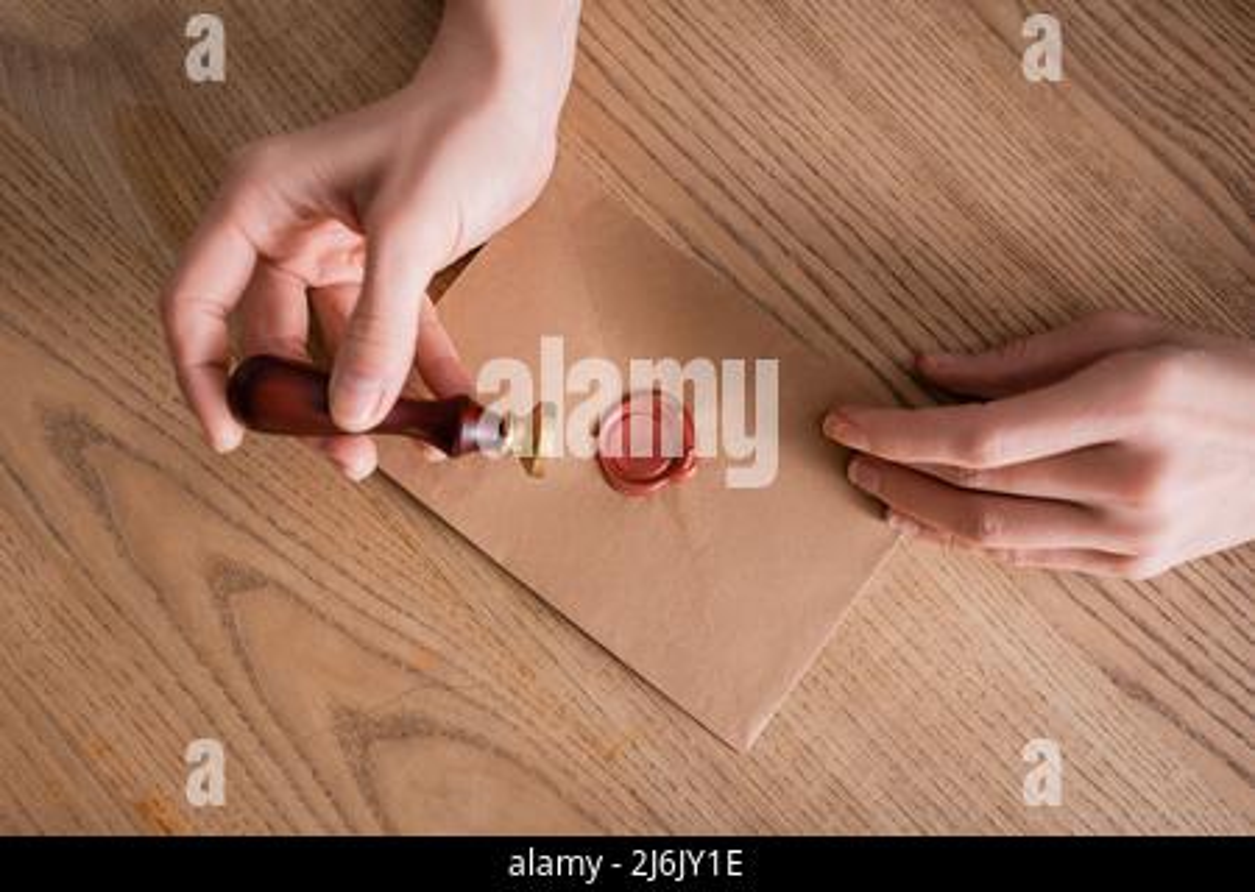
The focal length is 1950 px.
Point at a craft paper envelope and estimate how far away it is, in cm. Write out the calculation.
Pixel: (690, 536)
Endpoints: (522, 218), (785, 692)
Size in the image = sqrt((785 - 522)^2 + (692 - 218)^2) = 542 px
Actual size: about 15.9 cm
Depth = focal length * actual size / size in the image = 1950 * 15.9 / 542 = 57.2 cm
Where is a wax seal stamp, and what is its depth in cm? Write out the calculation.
Pixel: (408, 416)
Endpoints: (227, 388), (556, 444)
Size in the image = sqrt((556 - 227)^2 + (444 - 388)^2) = 334 px
Actual size: about 8.9 cm
Depth = focal length * actual size / size in the image = 1950 * 8.9 / 334 = 52.0 cm
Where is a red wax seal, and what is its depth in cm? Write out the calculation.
Pixel: (645, 444)
Endpoints: (620, 491), (673, 400)
Size in the image = sqrt((673 - 620)^2 + (491 - 400)^2) = 105 px
Actual size: about 3.1 cm
Depth = focal length * actual size / size in the image = 1950 * 3.1 / 105 = 57.6 cm
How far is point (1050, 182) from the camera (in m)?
0.579
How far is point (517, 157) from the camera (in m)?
0.550
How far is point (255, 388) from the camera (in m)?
0.517
